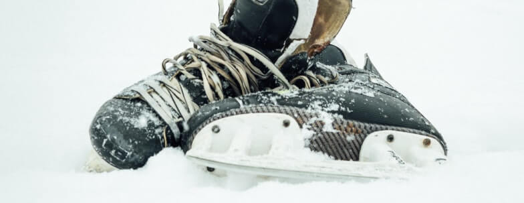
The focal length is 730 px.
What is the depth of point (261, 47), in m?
0.95
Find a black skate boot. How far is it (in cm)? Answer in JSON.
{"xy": [317, 128], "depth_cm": 81.0}
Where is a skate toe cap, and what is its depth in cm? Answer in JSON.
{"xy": [127, 132], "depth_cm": 82.3}
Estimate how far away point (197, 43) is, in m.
0.97
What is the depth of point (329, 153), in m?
0.81
